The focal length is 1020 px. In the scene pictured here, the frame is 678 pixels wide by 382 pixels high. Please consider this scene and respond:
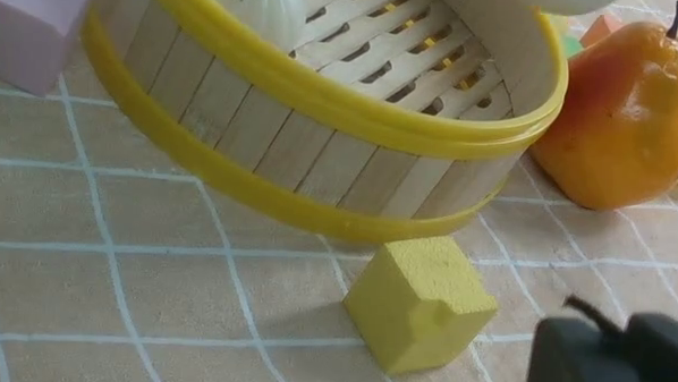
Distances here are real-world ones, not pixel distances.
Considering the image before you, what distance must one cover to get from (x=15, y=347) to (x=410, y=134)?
0.547 feet

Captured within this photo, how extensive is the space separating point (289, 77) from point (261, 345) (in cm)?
9.8

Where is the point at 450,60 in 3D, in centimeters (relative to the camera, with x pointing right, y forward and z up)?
(5.5, 51.3, 6.5)

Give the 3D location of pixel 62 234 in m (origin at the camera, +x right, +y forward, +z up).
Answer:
(-0.096, 0.349, -0.015)

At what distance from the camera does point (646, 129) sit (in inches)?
19.67

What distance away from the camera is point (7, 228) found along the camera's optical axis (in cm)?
33.7

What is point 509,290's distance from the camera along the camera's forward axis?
1.511 ft

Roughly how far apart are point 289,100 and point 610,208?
21.4 centimetres

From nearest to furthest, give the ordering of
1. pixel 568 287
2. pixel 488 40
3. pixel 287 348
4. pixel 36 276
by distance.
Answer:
pixel 36 276
pixel 287 348
pixel 568 287
pixel 488 40

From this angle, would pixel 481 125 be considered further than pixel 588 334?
Yes

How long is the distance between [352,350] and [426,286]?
0.122 ft

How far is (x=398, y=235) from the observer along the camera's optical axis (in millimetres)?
434

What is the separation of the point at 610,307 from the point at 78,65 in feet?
0.86

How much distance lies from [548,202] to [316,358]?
197mm

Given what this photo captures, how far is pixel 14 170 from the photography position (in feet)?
1.17

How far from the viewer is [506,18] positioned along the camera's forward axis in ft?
1.74

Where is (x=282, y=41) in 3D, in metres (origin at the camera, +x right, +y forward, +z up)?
(-0.023, 0.415, 0.061)

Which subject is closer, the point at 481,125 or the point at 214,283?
the point at 214,283

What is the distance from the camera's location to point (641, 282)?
518mm

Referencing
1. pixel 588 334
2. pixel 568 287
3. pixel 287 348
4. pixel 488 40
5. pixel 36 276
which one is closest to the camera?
pixel 588 334

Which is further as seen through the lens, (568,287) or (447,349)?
(568,287)

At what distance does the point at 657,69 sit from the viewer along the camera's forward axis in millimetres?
498

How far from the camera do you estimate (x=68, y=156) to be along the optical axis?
378 mm
